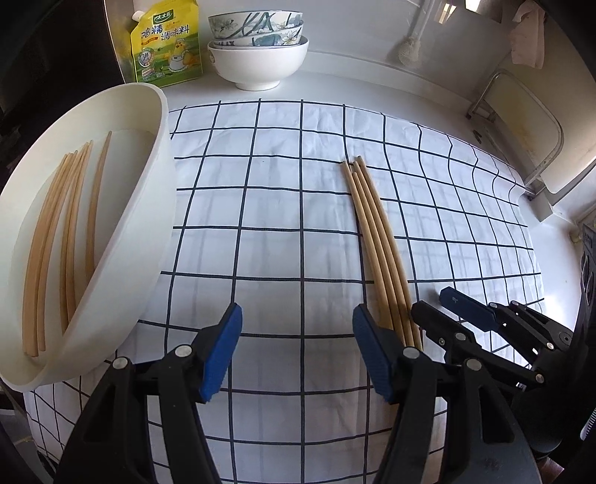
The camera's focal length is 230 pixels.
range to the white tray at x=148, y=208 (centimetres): 9.6
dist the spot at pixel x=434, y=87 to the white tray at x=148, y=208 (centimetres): 49.3
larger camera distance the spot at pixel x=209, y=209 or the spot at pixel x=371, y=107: spot at pixel x=371, y=107
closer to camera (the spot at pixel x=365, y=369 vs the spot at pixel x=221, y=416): spot at pixel x=221, y=416
